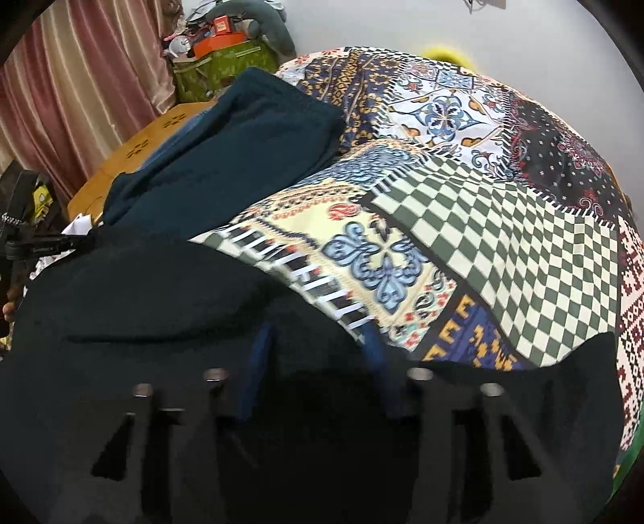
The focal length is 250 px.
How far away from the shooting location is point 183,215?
23.2 centimetres

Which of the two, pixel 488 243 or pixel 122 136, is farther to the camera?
pixel 122 136

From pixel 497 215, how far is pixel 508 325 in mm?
95

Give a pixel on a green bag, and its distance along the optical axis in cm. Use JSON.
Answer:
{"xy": [217, 69], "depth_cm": 90.3}

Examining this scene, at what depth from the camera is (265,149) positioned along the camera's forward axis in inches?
10.53

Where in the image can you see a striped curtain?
[73,101]

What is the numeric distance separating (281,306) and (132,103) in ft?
5.572

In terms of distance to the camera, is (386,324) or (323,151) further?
(323,151)

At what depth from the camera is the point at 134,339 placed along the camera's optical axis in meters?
0.108

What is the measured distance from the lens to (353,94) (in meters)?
0.337

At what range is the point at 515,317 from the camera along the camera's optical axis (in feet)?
0.442

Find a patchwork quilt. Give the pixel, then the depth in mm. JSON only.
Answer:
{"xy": [503, 226], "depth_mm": 163}

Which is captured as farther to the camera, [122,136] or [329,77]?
[122,136]

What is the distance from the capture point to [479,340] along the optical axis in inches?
4.66

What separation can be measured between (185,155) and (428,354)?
33.6 cm

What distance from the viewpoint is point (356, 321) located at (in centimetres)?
11.6

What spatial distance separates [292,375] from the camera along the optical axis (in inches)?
3.87

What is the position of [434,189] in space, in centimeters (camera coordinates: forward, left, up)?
(16.6, -9.0, 5.9)

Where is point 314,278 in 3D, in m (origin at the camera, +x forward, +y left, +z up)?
(0.121, 0.000, -0.005)

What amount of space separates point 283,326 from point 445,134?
0.326 metres
